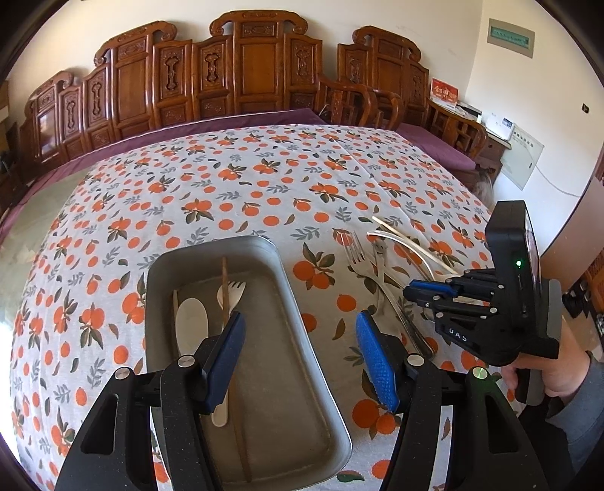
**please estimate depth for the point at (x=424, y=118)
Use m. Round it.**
1.25

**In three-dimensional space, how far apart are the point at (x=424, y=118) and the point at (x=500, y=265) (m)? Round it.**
1.68

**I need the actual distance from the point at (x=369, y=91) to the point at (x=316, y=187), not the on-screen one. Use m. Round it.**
0.60

